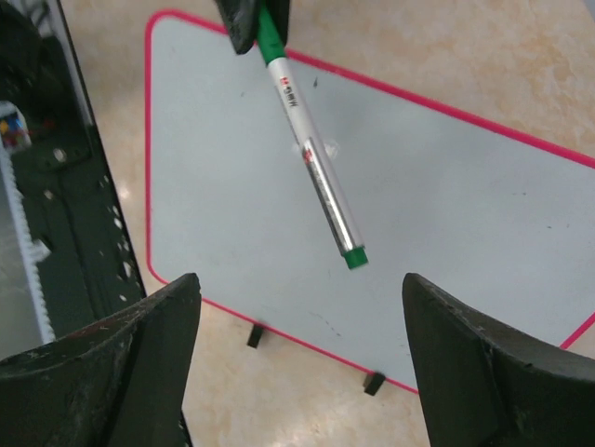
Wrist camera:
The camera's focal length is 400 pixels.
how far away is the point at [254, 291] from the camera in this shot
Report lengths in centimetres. 43.6cm
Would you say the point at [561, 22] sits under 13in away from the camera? no
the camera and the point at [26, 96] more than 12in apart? yes
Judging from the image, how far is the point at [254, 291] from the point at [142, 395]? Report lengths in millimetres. 347mm
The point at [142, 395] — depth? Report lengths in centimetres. 9.1cm
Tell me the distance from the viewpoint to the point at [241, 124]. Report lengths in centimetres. 33.1cm
